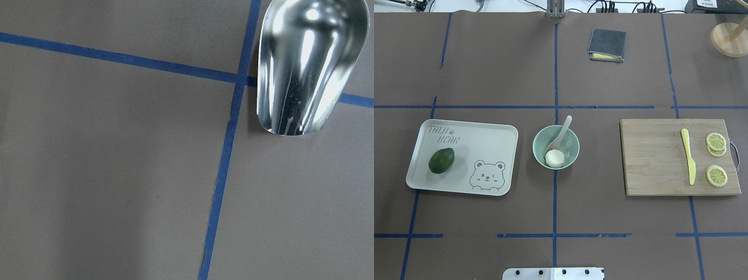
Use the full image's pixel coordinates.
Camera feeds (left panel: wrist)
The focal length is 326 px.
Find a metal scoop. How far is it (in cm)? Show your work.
Position in the image: (311, 56)
Edges: (258, 61), (354, 65)
Apparent span = sqrt((354 - 258)**2 + (65 - 61)**2) = 96 px
Real span ~ 9.0 cm
Depth = focal length * real span / apparent span = 326 * 9.0 / 96 = 30.6 cm
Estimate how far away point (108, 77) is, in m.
0.349
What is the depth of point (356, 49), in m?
0.309
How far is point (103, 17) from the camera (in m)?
0.348
